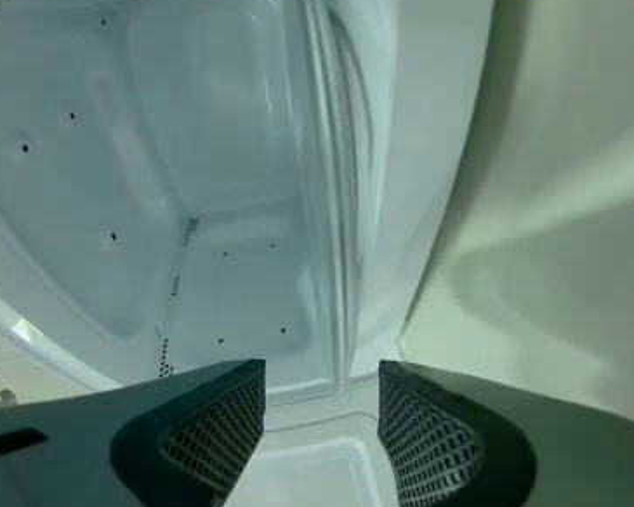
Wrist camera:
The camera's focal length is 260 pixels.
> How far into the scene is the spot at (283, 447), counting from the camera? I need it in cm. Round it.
19
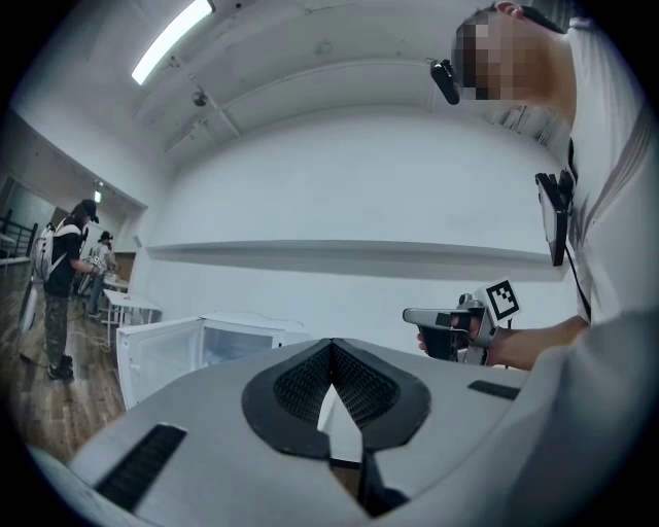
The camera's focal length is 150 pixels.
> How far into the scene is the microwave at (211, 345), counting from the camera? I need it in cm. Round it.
61
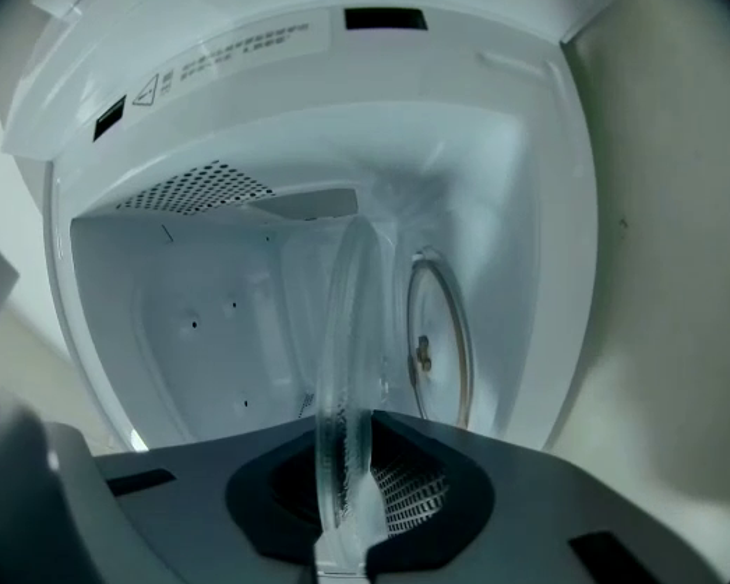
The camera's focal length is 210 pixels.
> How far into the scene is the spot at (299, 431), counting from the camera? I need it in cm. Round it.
7
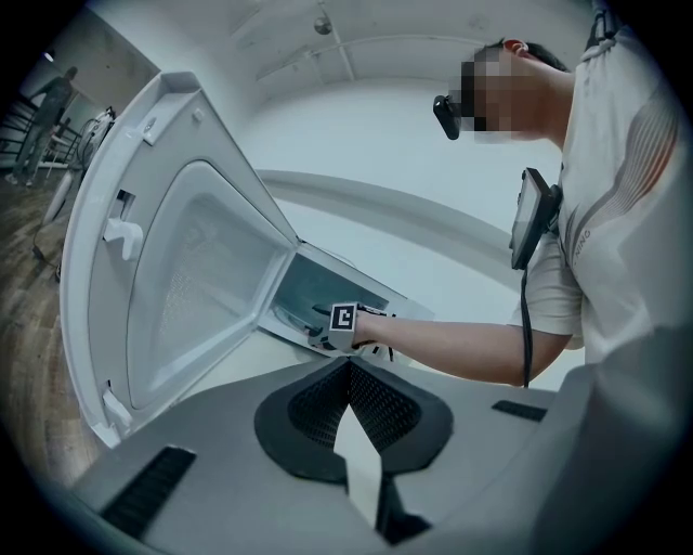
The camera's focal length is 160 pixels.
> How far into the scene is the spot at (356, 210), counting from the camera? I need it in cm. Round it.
95
